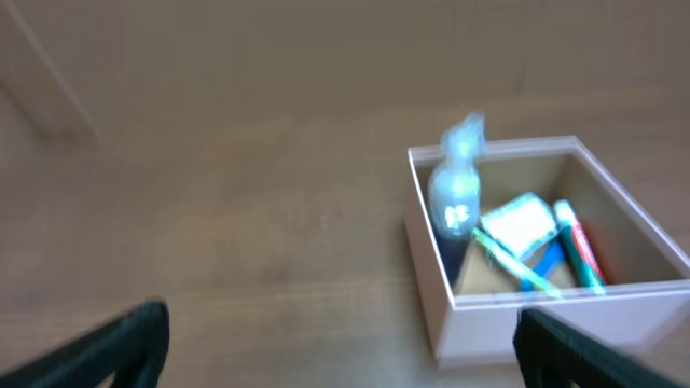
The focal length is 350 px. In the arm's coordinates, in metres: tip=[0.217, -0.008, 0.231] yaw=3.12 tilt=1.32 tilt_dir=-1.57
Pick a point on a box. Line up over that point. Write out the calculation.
Box: pixel (547, 166)
Spot straight below the gripper: below the image
Error right in the image ≈ 0.220 m
Error up in the image ≈ 0.279 m
Image right, in the arm's axes = (cos(yaw), sin(yaw)) = (cos(3.12), sin(3.12)) = (-1.000, 0.022)
Image up, in the arm's axes = (-sin(yaw), cos(yaw)) = (-0.022, -1.000)
Move = error right * image right + error up * image up = 0.220 * (-1.000, 0.022) + 0.279 * (-0.022, -1.000) = (-0.226, -0.274) m
New position = tip + move = (0.217, -0.008) + (-0.226, -0.274) = (-0.009, -0.282) m
Distance to move = sqrt((-0.226)^2 + (-0.274)^2) = 0.355 m
Already lined up (within 0.02 m)? 0.355 >= 0.02, so no
